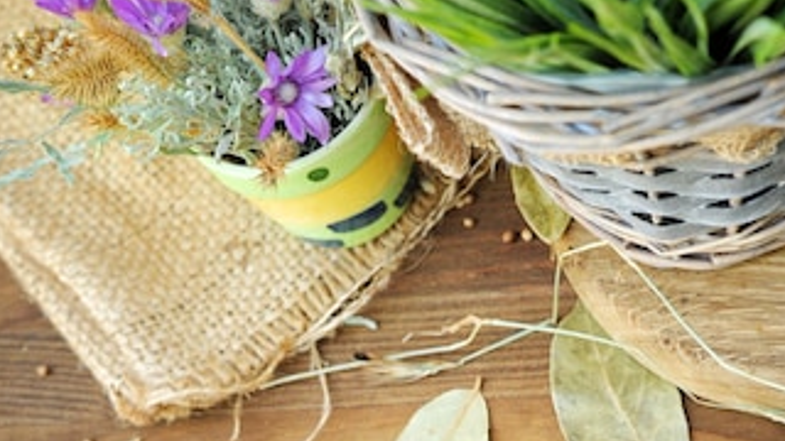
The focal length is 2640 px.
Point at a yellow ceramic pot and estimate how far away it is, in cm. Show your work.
Position in the image: (337, 182)
Endpoints: (234, 192), (415, 165)
Size in pixels = √((415 - 234)² + (192 - 165)²) = 183 px
True size ≈ 7.2 cm
Distance from the camera = focal length × true size / size in pixels = 2640 × 7.2 / 183 = 103.9 cm
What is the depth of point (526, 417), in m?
1.049
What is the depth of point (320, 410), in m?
1.080
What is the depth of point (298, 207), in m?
1.038
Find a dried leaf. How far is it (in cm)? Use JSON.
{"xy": [616, 412], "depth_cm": 102.9}
